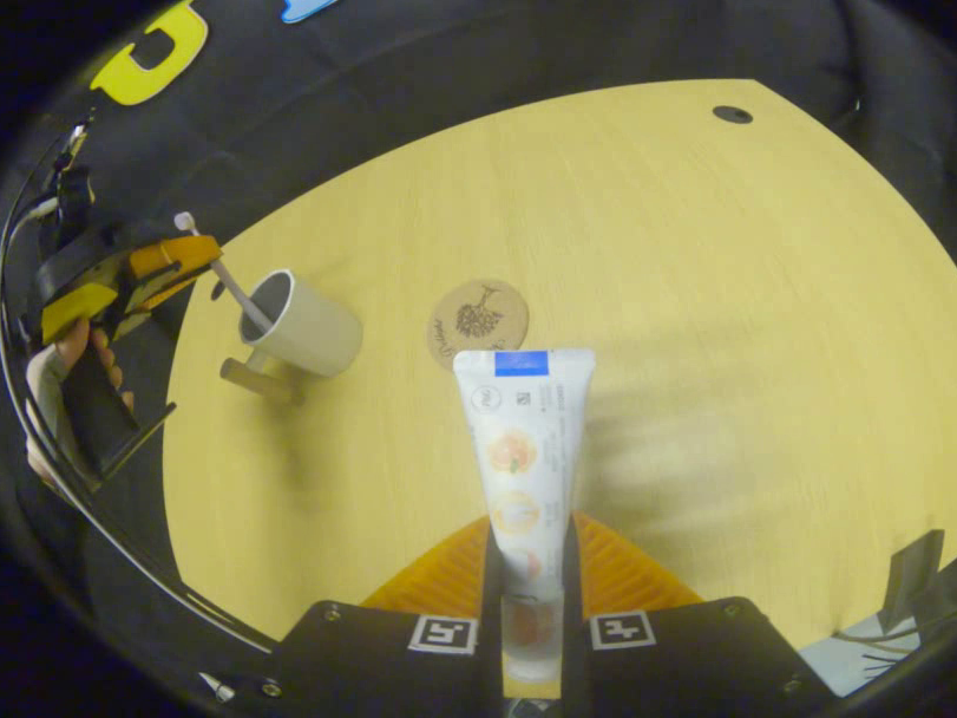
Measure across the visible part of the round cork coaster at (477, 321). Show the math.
Real span ≈ 9.8 cm
Opposite edges: (426, 337), (526, 304)
Span in pixels = √((526 - 426)² + (337 - 304)²) = 105 px
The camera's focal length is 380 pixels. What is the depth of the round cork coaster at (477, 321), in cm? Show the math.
Distance = focal length · real span / span in pixels = 380 · 9.8 / 105 = 35.5 cm
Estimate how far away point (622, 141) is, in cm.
37.9
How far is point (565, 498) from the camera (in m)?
0.114
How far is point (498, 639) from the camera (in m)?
0.068
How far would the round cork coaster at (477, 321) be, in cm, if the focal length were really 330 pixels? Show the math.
Distance = focal length · real span / span in pixels = 330 · 9.8 / 105 = 30.8 cm
